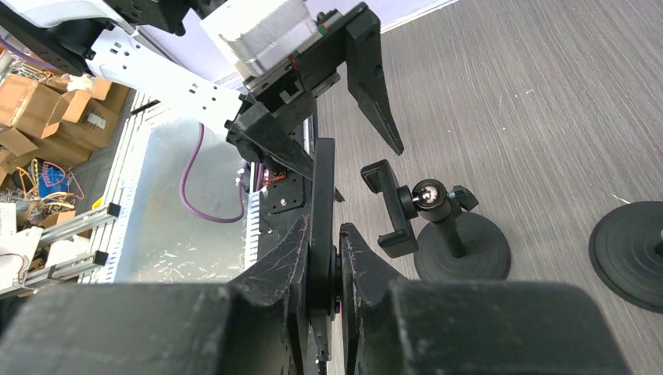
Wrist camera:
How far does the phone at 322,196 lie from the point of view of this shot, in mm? 115 millimeters
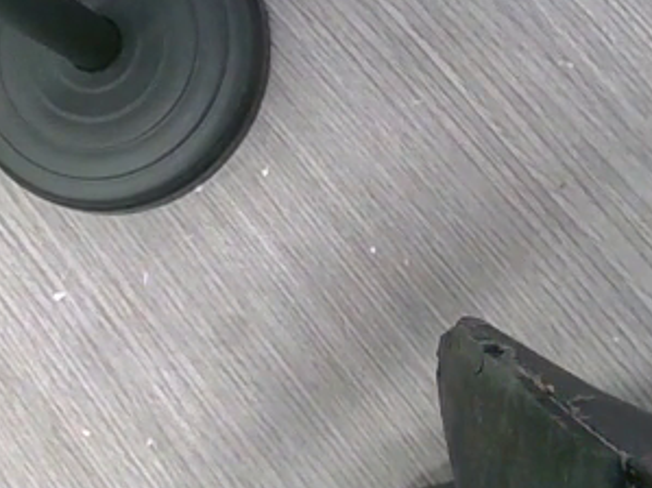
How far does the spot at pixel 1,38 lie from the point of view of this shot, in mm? 320 millimeters
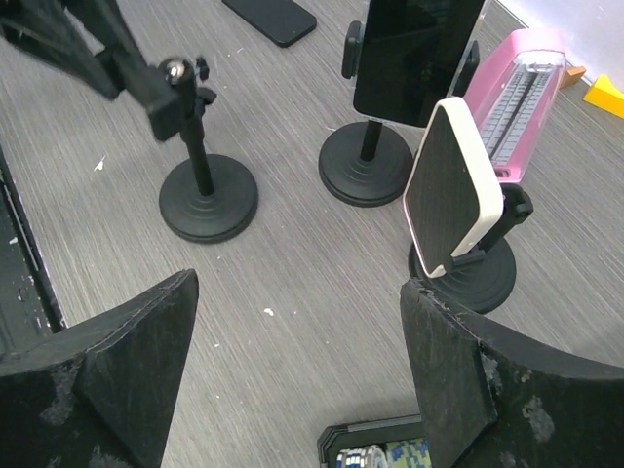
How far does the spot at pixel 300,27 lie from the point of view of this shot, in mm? 593 millimeters
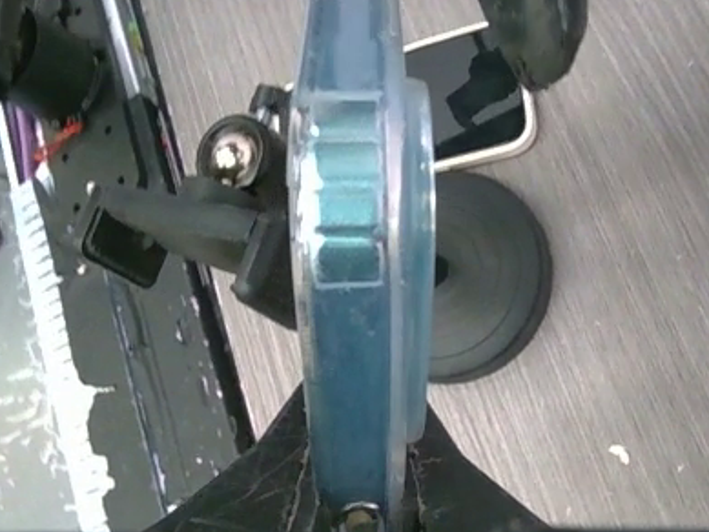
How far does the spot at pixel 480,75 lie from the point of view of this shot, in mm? 427 millimeters
